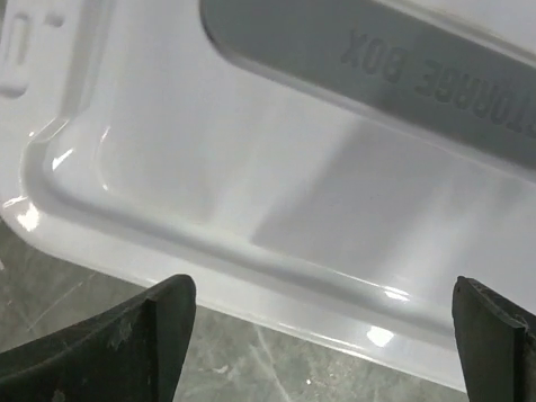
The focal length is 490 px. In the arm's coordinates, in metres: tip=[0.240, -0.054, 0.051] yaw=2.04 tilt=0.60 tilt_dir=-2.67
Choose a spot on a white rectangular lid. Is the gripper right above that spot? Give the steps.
White rectangular lid: pixel (179, 161)
Where the gripper would land: (327, 259)
Offset right in the picture ≈ -0.050 m
Offset up in the picture ≈ 0.036 m
Picture right, in the arm's axes = (cos(yaw), sin(yaw)) = (cos(2.04), sin(2.04)) = (-0.452, 0.892)
Picture up, in the arm's axes = (-sin(yaw), cos(yaw)) = (-0.892, -0.452)
Move = offset right * picture right + offset up * picture up = -0.050 * (-0.452, 0.892) + 0.036 * (-0.892, -0.452) = (-0.010, -0.061) m
Target = tip + move = (0.240, -0.054) + (-0.010, -0.061) = (0.230, -0.115) m
Distance to move = sqrt((-0.010)^2 + (-0.061)^2) = 0.062 m
Lined up (within 0.02 m)? 0.062 >= 0.02, so no
